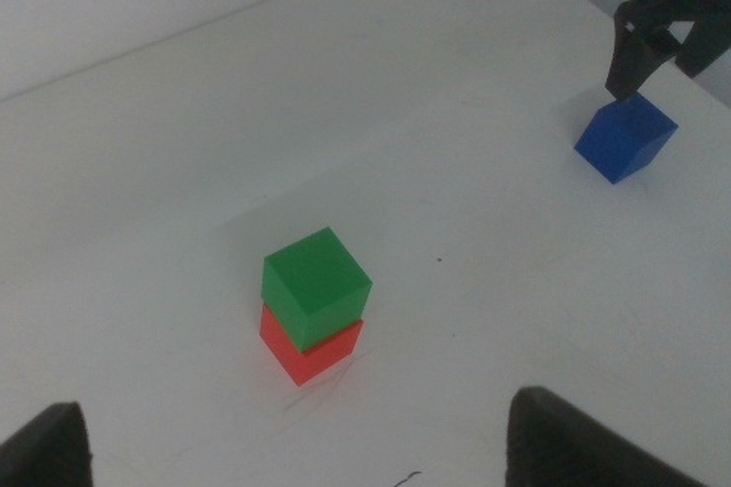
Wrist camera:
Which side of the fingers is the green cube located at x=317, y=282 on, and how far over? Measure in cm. Laterally, the green cube located at x=317, y=282 lies away from the gripper tips by 1.8 centimeters to the right.
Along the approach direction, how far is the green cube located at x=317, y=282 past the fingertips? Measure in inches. In the gripper's forward direction, the gap from the tips to the green cube located at x=317, y=282 measures 11.2 inches.
